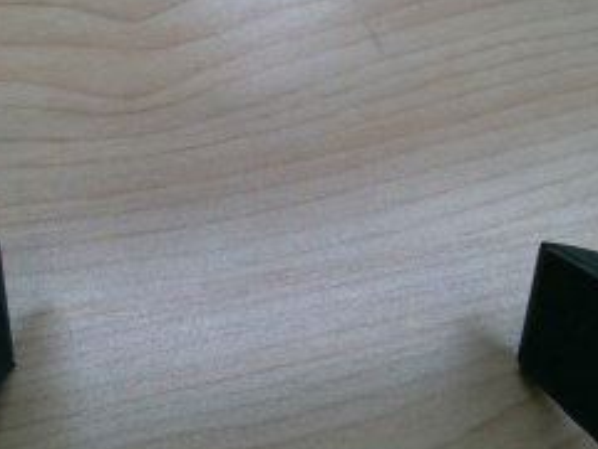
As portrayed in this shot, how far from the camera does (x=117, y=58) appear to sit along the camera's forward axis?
4.90 inches

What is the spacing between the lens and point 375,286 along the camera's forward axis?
10.7 cm

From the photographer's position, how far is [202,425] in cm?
9.1

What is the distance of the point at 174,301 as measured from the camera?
0.328 feet

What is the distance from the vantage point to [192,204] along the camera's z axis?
0.360 ft

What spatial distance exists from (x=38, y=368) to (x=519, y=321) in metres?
0.090

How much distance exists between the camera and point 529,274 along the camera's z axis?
0.372 feet

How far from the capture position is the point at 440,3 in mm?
146

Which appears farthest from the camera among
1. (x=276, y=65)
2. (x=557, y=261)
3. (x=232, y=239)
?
(x=276, y=65)

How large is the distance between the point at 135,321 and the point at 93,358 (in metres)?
0.010

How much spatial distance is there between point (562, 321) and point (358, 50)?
78mm

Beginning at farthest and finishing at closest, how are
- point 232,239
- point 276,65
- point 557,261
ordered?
point 276,65 → point 232,239 → point 557,261

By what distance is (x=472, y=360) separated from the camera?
0.339ft

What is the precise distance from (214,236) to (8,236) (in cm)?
4.2

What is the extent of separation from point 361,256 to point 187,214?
0.036 m

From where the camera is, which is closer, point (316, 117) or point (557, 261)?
point (557, 261)

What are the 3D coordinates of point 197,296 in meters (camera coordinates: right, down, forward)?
(-0.020, 0.014, 0.101)

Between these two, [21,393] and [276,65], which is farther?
[276,65]

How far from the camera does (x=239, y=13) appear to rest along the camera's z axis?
13.6 centimetres

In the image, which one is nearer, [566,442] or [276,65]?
[566,442]

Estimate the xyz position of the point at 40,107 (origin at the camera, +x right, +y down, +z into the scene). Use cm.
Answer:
(-5.9, -2.7, 11.5)

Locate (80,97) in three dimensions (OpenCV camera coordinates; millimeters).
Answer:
(-50, -29, 118)

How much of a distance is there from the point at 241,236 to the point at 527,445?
0.062m
